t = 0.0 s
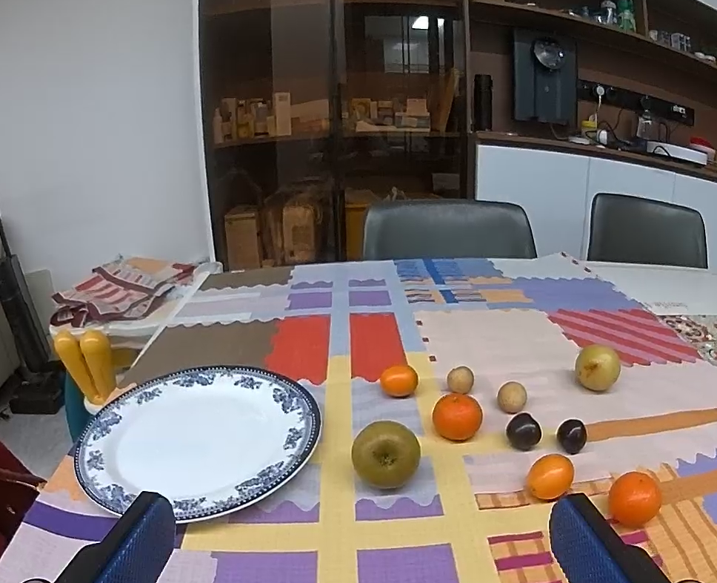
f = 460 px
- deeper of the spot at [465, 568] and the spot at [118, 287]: spot at [118, 287]
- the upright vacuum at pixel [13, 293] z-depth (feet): 5.0
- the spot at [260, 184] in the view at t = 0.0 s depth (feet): 4.9
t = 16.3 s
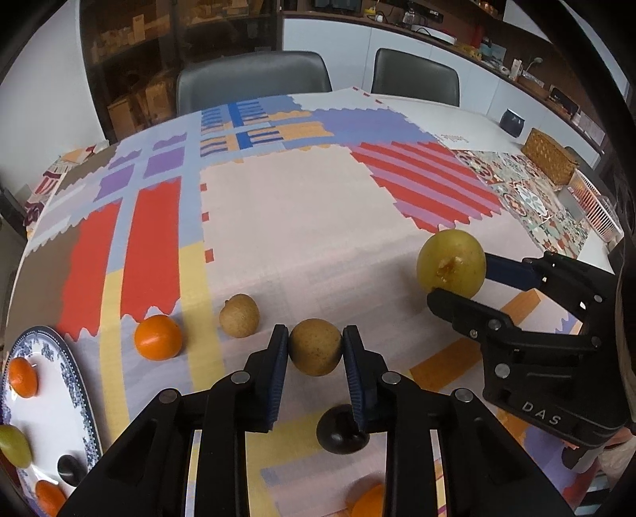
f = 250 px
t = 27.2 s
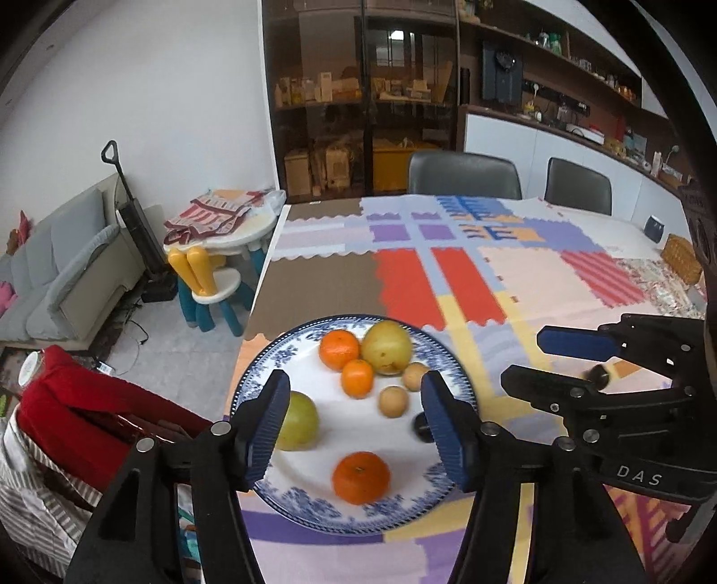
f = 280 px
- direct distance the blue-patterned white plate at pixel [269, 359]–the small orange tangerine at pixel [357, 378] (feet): 0.3
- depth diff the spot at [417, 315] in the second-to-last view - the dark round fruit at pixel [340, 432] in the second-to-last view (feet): 0.2
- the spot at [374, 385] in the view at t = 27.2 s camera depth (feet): 0.8
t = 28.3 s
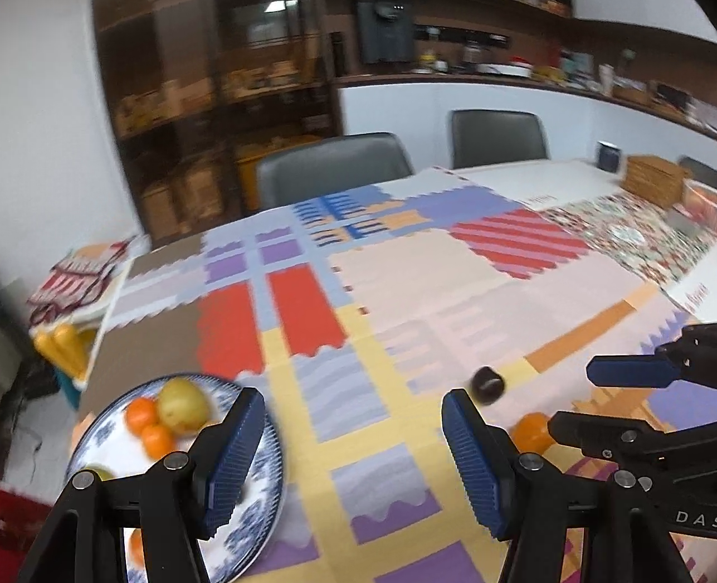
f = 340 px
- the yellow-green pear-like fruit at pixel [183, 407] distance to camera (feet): 0.8
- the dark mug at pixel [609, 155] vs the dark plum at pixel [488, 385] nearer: dark plum
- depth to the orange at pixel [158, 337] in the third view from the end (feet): 0.4
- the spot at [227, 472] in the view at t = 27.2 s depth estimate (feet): 0.2
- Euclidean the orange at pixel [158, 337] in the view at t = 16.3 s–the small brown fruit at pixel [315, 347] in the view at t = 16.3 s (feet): 0.3
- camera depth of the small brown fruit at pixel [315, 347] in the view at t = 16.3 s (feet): 0.3
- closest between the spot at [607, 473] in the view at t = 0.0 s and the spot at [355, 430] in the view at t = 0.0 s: spot at [607, 473] in the view at t = 0.0 s
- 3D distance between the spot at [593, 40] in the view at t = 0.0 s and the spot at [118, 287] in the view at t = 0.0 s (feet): 6.8
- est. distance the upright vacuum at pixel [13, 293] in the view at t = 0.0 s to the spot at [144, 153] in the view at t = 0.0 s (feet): 2.7
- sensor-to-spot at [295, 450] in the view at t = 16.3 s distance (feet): 0.4
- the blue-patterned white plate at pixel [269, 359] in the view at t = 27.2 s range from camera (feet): 0.9
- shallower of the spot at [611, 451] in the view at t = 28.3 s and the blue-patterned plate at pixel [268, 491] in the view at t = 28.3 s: spot at [611, 451] in the view at t = 28.3 s
